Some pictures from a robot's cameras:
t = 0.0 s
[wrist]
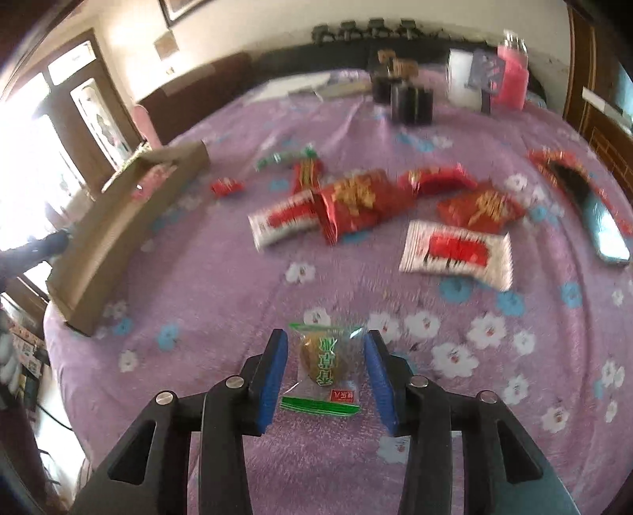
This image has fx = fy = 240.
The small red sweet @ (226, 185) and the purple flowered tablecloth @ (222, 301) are 128 mm apart.
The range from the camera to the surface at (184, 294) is 177 mm.
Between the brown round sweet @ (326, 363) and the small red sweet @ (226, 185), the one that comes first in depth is the brown round sweet.
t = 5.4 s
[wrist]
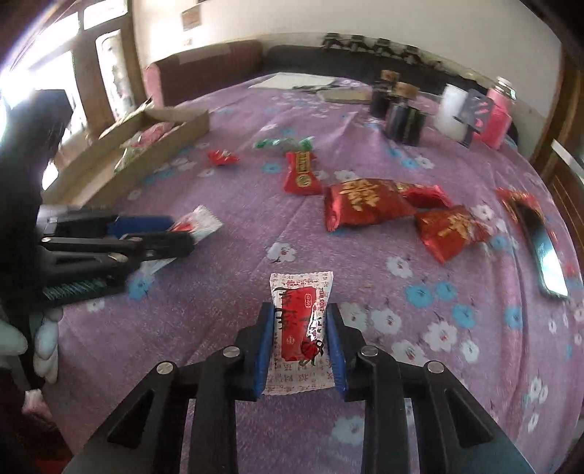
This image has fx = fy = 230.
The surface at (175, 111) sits 290 mm from the camera.
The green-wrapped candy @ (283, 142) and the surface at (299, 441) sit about 270 mm from each other.
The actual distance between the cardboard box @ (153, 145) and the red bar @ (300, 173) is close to 190 mm.
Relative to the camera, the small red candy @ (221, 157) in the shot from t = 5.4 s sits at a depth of 218 mm.
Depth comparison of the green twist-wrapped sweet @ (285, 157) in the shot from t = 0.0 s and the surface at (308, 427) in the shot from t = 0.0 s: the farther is the green twist-wrapped sweet @ (285, 157) in the shot from t = 0.0 s.
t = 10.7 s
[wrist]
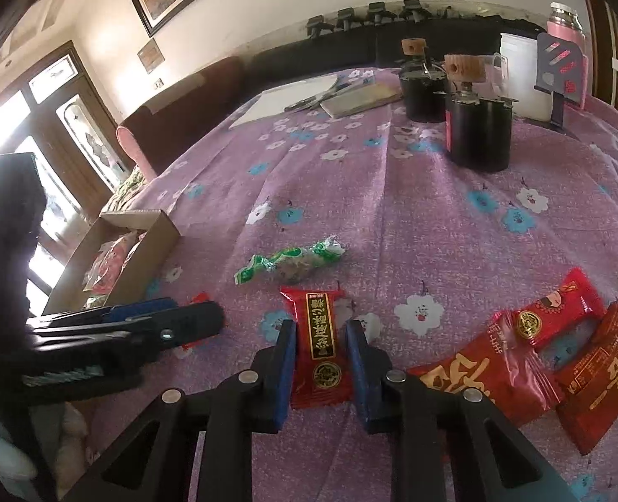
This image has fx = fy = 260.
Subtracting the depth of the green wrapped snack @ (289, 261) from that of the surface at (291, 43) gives 1025 mm.
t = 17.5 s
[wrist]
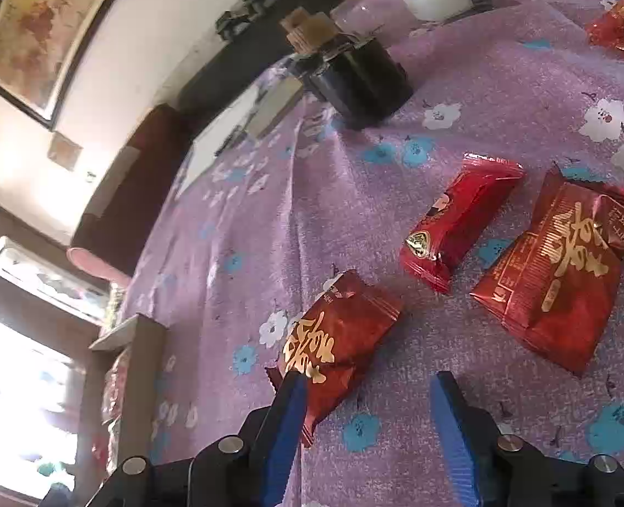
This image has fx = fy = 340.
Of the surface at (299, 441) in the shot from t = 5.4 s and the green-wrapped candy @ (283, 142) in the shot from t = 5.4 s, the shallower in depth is the surface at (299, 441) in the shot from t = 5.4 s.
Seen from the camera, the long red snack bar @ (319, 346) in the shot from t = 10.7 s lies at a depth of 112 mm.
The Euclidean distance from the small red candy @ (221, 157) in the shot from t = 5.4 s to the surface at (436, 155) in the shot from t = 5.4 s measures 290 mm.
